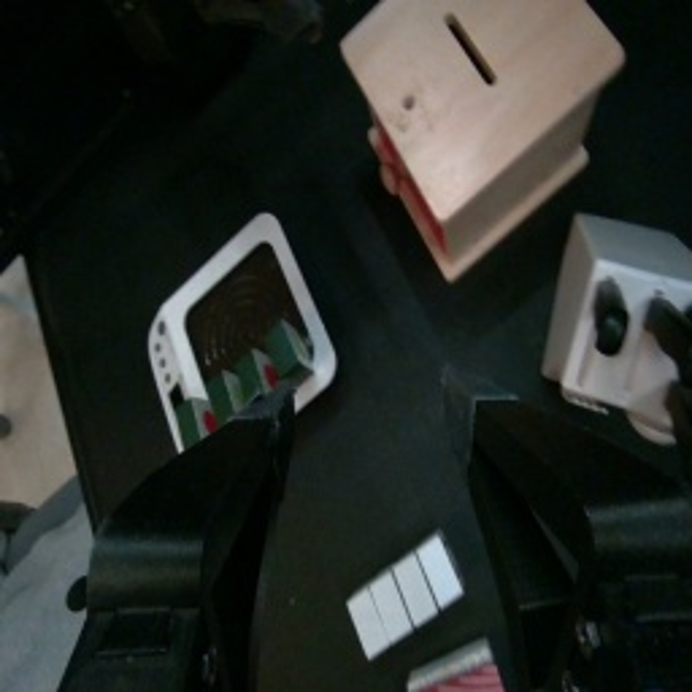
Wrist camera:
[request] Give me the depth of the drawer at [487, 112].
[reply] 30.1 centimeters.
[request] Give me the depth of pixel [536, 195].
[reply] 36.1 centimeters.
[request] Give me the depth of pixel [474, 463].
[reply] 12.4 centimeters.
[request] Give me the depth of pixel [601, 177].
[reply] 35.6 centimeters.
[request] Give me the depth of pixel [190, 471].
[reply] 8.9 centimeters.
[request] Give me the depth of pixel [539, 293].
[reply] 35.4 centimeters.
[request] How far apart are pixel [474, 463] and the drawer at [487, 112] in real space, point to point?
[reply] 24.0 centimeters.
[request] Which is farther out, pixel [82, 233] or pixel [209, 277]?
[reply] Pixel [82, 233].
